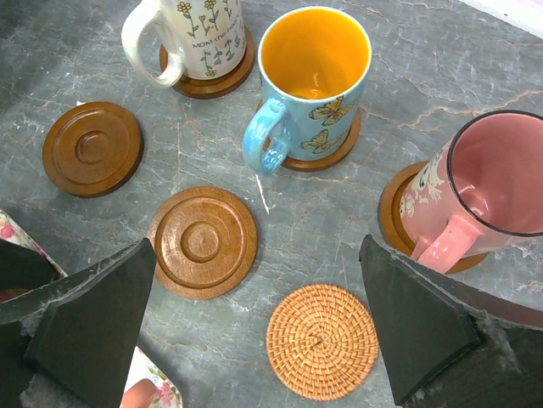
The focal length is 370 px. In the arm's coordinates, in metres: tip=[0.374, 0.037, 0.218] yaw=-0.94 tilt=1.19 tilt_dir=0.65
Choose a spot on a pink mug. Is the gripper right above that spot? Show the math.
Pink mug: pixel (506, 193)
Going straight down, the gripper lands at: (270, 287)
Error right in the image ≈ 0.191 m
Error up in the image ≈ 0.066 m
Image right, in the arm's axes = (cos(yaw), sin(yaw)) = (cos(-0.94), sin(-0.94)) = (0.590, -0.808)
Image up, in the arm's axes = (-sin(yaw), cos(yaw)) = (0.808, 0.590)
Move = error right × image right + error up × image up = 0.191 × (0.590, -0.808) + 0.066 × (0.808, 0.590) = (0.166, -0.115) m
New position = tip + move = (0.374, 0.037) + (0.166, -0.115) = (0.540, -0.078) m
Length of the move = √(0.166² + (-0.115)²) = 0.202 m
Lined up (within 0.02 m)? 0.202 ≥ 0.02, so no
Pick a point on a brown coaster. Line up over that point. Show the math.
Brown coaster: pixel (93, 142)
Going straight down, the gripper lands at: (270, 287)
Error right in the image ≈ -0.190 m
Error up in the image ≈ 0.156 m
Image right, in the arm's axes = (cos(yaw), sin(yaw)) = (cos(-0.94), sin(-0.94)) = (0.590, -0.808)
Image up, in the arm's axes = (-sin(yaw), cos(yaw)) = (0.808, 0.590)
Move = error right × image right + error up × image up = -0.190 × (0.590, -0.808) + 0.156 × (0.808, 0.590) = (0.014, 0.246) m
New position = tip + move = (0.374, 0.037) + (0.014, 0.246) = (0.388, 0.283) m
Length of the move = √(0.014² + 0.246²) = 0.246 m
Lined up before the move (within 0.02 m)? 0.246 ≥ 0.02, so no
